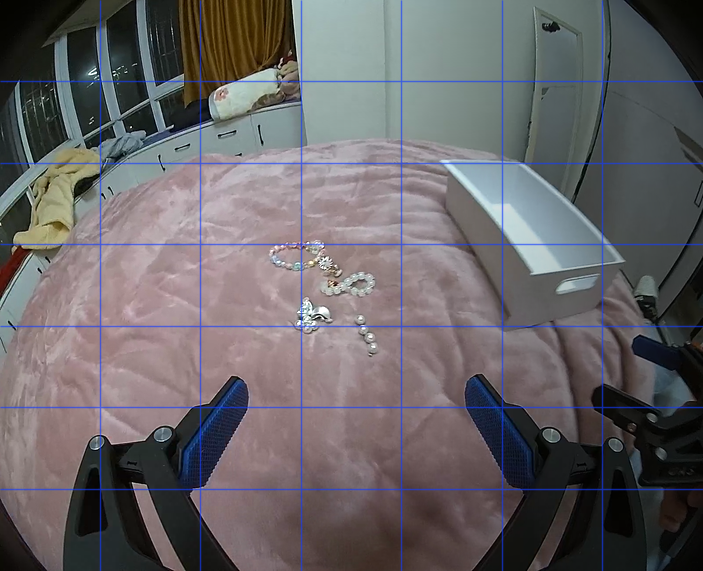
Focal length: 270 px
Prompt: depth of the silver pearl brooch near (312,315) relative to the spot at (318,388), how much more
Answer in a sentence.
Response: In this image, the silver pearl brooch near (312,315) is behind the spot at (318,388) by roughly 6.0 centimetres.

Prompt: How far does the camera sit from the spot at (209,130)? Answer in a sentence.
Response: The distance from the camera to the spot at (209,130) is 124.3 centimetres.

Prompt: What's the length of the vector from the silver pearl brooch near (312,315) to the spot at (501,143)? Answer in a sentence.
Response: The Euclidean distance from the silver pearl brooch near (312,315) to the spot at (501,143) measures 152.5 centimetres.

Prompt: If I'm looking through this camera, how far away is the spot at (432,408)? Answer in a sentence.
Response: The spot at (432,408) is at a depth of 25.0 centimetres.

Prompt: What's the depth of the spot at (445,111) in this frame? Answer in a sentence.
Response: From where the picture was taken, the spot at (445,111) is about 106.5 centimetres away.

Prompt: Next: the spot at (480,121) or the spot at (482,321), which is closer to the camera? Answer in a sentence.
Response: The nearer to the camera, of the spot at (480,121) and the spot at (482,321), is the spot at (482,321).

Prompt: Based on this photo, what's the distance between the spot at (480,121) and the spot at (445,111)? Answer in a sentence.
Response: The distance separating the spot at (480,121) and the spot at (445,111) is roughly 20.8 centimetres.

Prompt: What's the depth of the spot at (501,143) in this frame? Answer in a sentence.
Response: The range from the camera to the spot at (501,143) is 116.6 centimetres.

